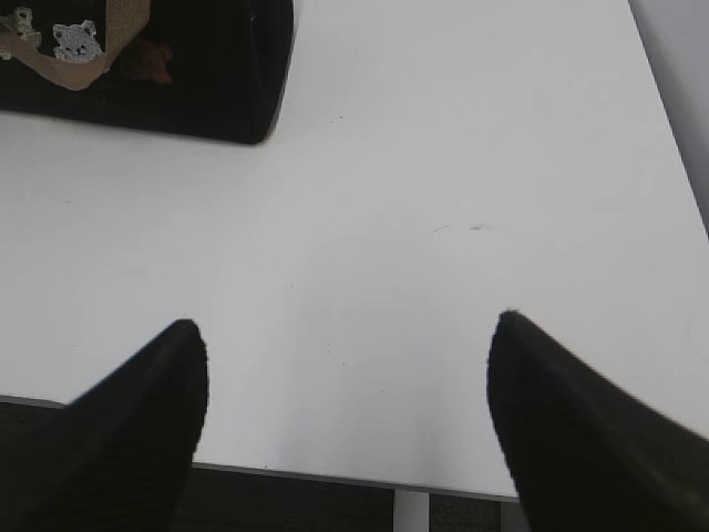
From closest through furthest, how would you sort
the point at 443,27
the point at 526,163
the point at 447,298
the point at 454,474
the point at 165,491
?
the point at 165,491 < the point at 454,474 < the point at 447,298 < the point at 526,163 < the point at 443,27

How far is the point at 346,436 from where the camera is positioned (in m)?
0.304

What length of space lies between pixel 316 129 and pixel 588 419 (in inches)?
14.47

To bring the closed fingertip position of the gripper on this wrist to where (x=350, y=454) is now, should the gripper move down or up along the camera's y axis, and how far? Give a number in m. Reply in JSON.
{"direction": "down", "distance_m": 0.089}

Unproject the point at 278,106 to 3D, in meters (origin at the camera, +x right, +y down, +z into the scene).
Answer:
(-0.062, -0.110, 0.430)

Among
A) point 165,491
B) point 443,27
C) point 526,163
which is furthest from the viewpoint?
point 443,27

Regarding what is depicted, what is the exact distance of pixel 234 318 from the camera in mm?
336

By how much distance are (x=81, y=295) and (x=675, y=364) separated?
37.0 centimetres

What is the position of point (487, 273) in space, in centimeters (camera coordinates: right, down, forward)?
(8.8, 1.8, 36.5)

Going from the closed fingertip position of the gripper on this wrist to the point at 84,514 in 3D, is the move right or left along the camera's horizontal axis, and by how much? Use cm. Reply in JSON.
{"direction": "left", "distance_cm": 3.2}

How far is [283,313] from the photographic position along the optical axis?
1.115ft

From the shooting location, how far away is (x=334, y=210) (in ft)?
1.258

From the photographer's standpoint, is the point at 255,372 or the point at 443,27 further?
the point at 443,27

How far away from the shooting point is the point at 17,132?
0.401m

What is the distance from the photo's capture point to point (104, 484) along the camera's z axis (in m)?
0.073

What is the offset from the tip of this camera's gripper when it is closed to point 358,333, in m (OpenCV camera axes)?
(0.002, 0.028, 0.215)

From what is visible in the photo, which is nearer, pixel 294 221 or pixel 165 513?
pixel 165 513

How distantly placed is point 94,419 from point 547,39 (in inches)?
20.12

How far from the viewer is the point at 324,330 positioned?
336 mm

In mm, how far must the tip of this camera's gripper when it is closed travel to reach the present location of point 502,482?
218

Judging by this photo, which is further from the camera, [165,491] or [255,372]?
[255,372]

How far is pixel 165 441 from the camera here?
0.316 feet

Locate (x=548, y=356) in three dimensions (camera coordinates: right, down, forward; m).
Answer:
(0.034, 0.020, 0.098)

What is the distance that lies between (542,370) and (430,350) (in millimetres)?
243

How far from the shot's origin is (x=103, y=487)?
0.073 metres

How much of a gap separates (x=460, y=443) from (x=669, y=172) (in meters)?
0.274
